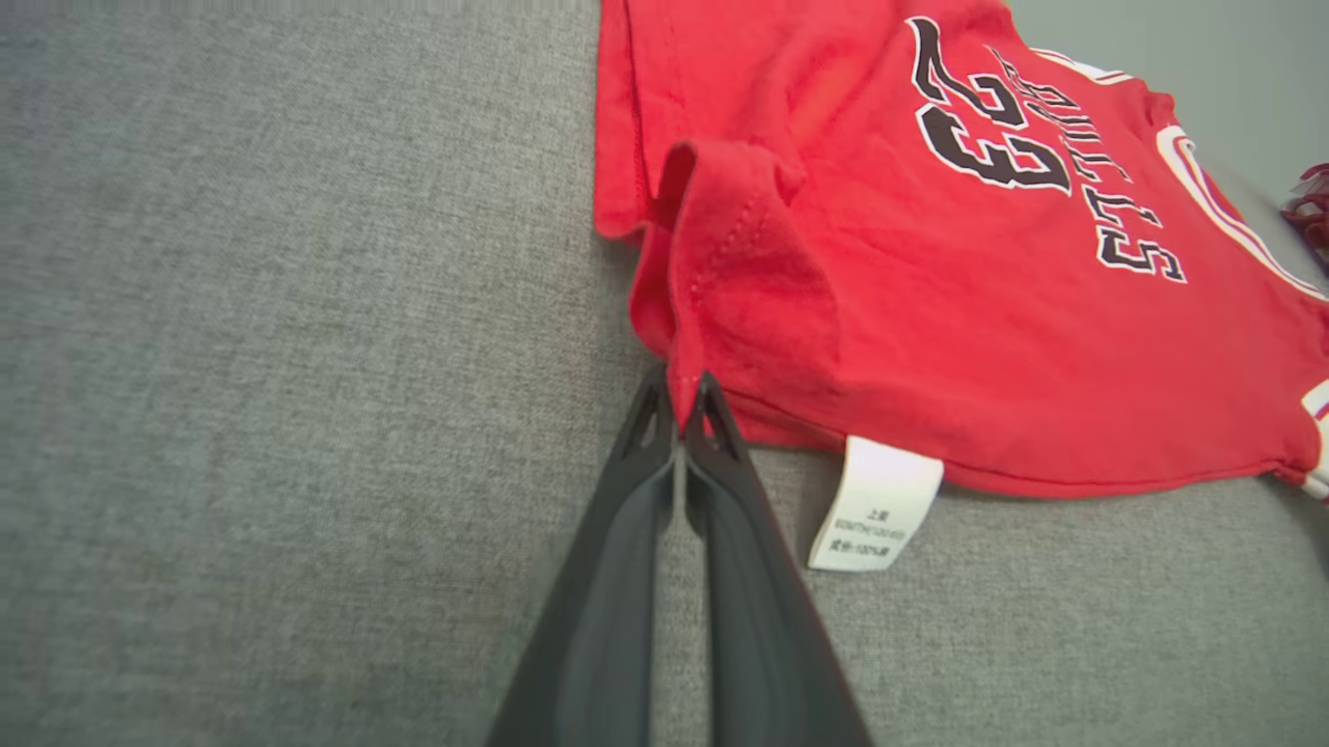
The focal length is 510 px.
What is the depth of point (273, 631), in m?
0.082
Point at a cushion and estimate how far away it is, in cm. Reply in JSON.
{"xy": [260, 363], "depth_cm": 9.5}
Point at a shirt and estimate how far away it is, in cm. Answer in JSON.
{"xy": [936, 343], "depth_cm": 15.3}
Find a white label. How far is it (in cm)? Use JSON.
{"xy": [876, 503], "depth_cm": 11.5}
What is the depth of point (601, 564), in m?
0.061
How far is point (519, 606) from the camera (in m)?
0.095
